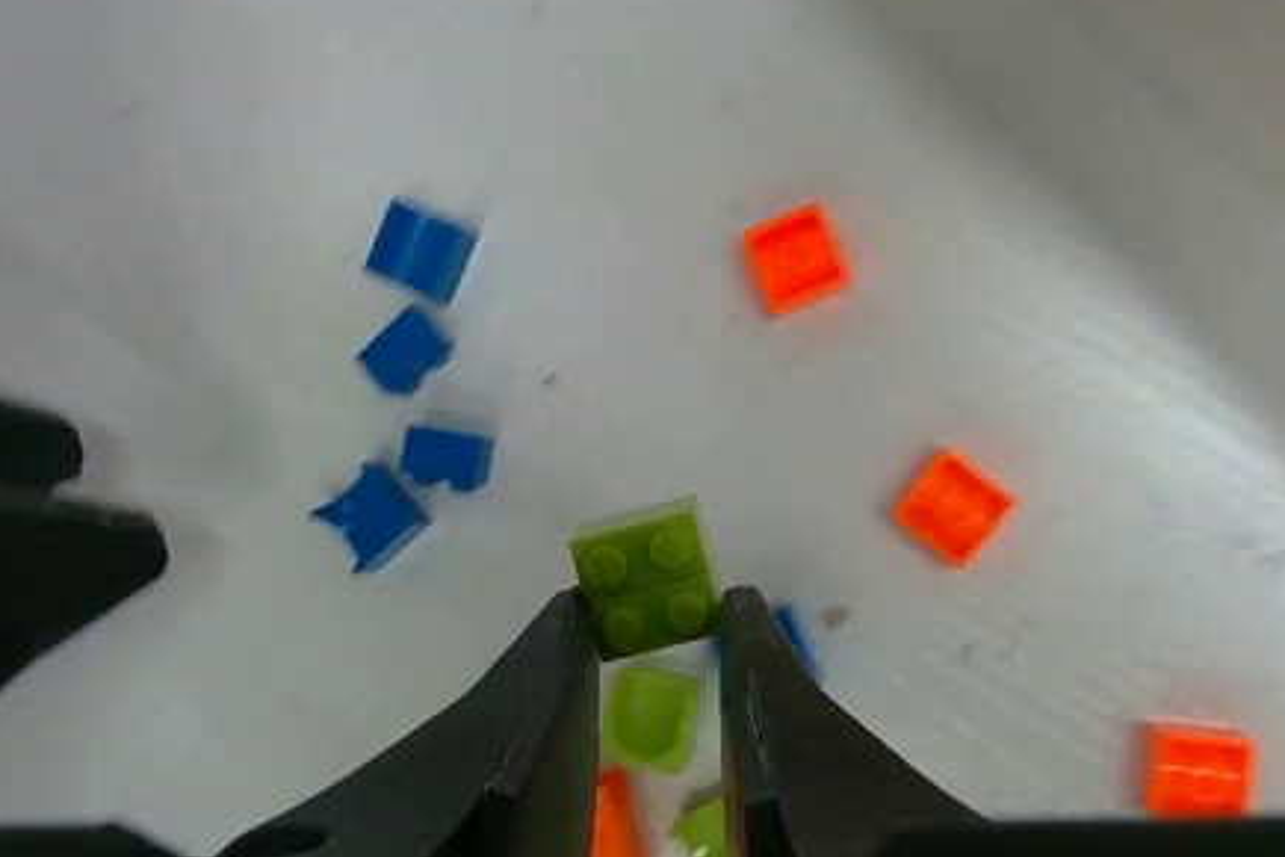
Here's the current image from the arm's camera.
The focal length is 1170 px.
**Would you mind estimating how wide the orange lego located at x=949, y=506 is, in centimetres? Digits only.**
1.6

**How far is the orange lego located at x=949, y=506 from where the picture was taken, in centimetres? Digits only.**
20.6

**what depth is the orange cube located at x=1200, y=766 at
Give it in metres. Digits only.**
0.196

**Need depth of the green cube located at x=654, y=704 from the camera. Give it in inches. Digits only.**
8.4

